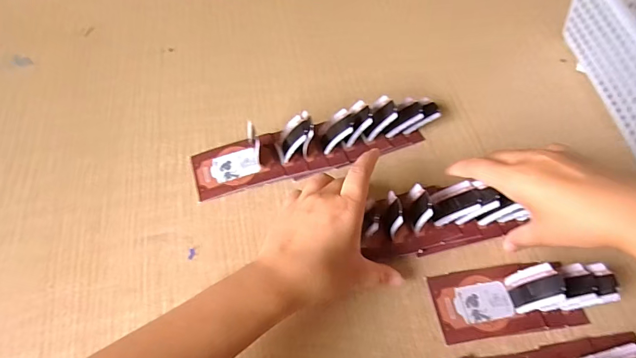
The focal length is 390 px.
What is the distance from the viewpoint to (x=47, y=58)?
457mm

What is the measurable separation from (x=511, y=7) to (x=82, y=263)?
0.598m

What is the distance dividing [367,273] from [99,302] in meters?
0.217

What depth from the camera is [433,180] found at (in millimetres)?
388

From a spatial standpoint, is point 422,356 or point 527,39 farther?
point 527,39

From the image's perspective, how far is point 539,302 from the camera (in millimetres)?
298

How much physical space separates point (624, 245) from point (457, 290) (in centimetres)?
12.3

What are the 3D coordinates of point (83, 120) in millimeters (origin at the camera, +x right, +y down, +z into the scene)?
(-248, -62, 410)

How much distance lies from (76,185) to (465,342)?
14.62 inches

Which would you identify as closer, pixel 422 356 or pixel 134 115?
pixel 422 356

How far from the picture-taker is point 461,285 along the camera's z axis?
32.9 centimetres

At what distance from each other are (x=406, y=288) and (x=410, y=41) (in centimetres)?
31.8

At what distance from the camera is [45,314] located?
1.001 feet

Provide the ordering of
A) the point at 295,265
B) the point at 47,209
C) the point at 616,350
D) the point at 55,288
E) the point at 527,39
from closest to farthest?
the point at 295,265 < the point at 616,350 < the point at 55,288 < the point at 47,209 < the point at 527,39

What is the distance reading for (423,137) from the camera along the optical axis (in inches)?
16.27

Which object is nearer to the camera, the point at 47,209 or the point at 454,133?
the point at 47,209

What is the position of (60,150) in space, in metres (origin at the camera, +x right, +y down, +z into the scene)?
(-0.258, -0.029, 0.388)

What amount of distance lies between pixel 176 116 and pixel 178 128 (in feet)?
0.058

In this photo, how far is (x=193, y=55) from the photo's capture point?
0.464m

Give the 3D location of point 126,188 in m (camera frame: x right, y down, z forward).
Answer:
(-0.182, 0.009, 0.367)

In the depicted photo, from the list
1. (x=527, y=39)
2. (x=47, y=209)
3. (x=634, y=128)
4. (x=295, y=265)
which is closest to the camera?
(x=295, y=265)

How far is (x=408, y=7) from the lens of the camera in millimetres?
534

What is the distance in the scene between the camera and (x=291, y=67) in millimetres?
460
